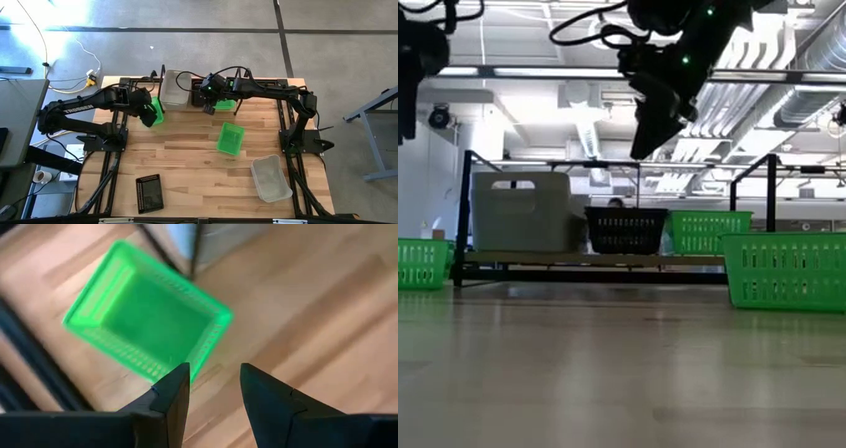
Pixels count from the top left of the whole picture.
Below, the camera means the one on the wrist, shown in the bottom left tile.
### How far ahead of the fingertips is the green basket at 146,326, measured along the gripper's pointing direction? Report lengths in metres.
0.162

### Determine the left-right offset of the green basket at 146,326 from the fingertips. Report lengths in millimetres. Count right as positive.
-83

